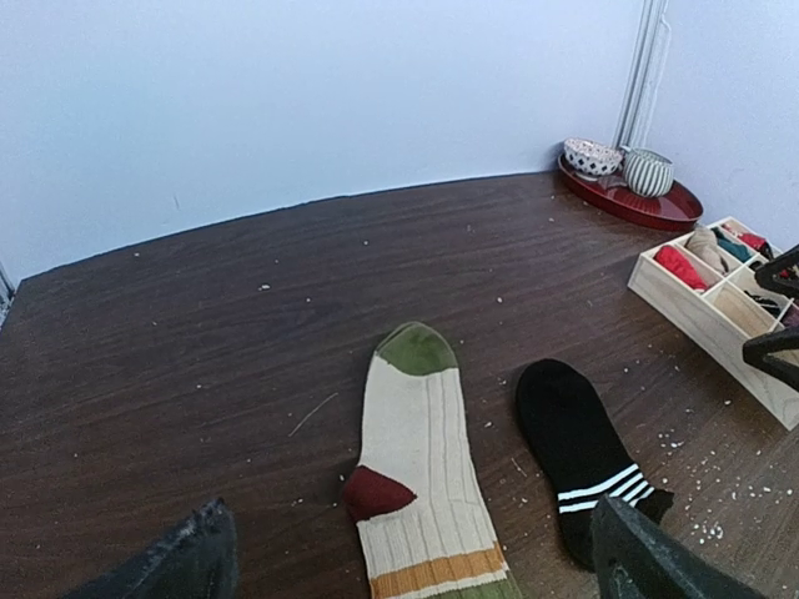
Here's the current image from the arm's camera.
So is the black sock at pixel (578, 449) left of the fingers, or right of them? right
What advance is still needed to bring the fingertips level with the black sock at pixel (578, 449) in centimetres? 16.5
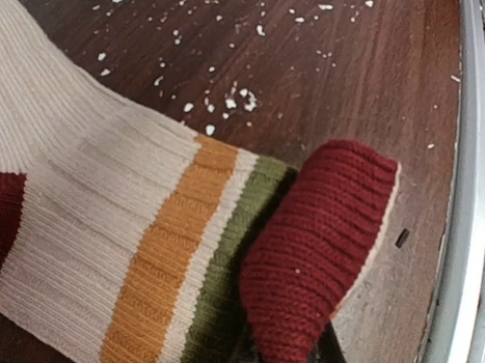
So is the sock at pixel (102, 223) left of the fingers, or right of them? left
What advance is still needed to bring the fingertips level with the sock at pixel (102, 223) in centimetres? 1.5
